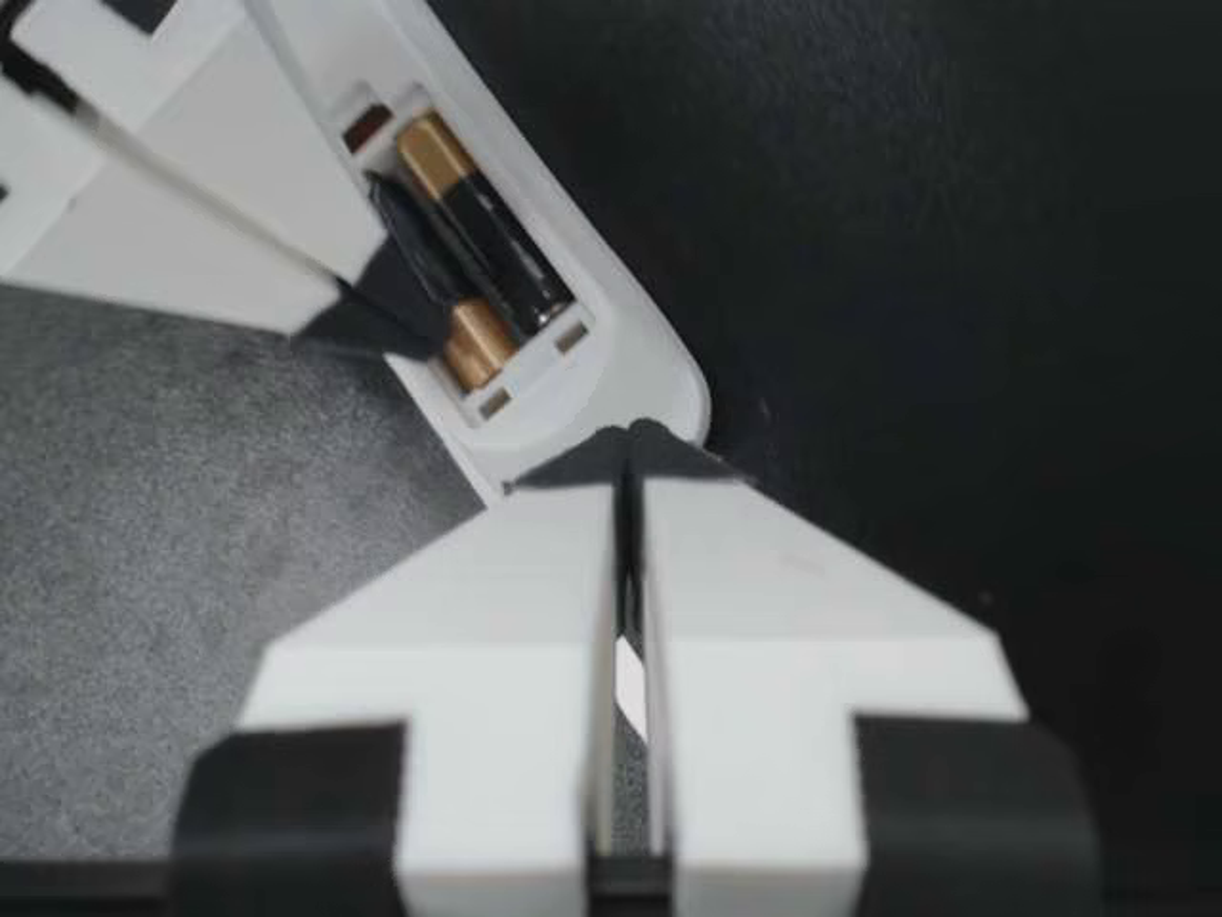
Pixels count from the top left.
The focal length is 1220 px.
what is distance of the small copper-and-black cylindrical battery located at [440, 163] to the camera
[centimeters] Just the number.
23.9

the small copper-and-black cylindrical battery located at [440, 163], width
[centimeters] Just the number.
1.2

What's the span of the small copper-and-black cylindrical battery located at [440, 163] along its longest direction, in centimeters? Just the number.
4.9

